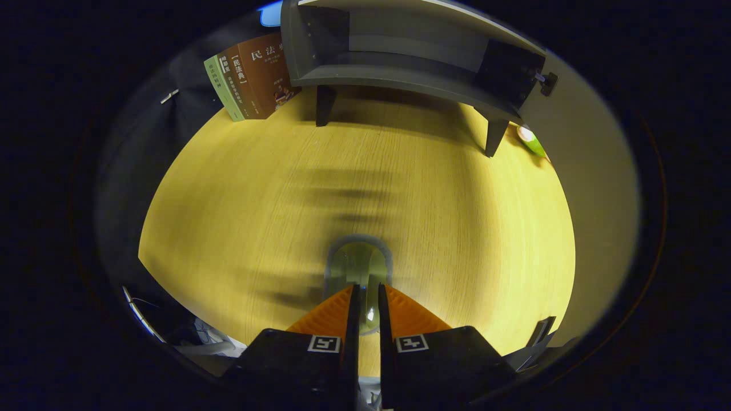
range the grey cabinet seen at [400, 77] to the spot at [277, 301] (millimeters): 325
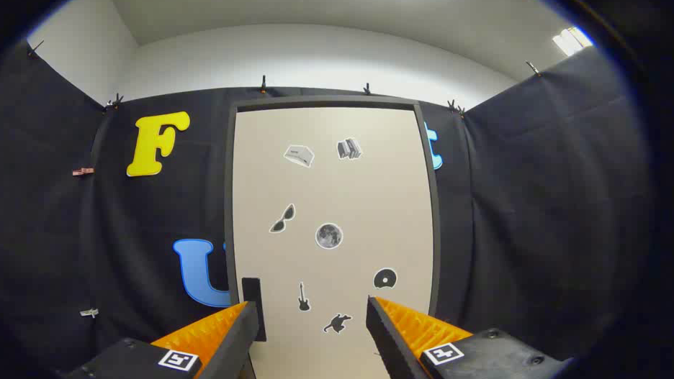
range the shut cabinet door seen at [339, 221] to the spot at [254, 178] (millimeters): 156
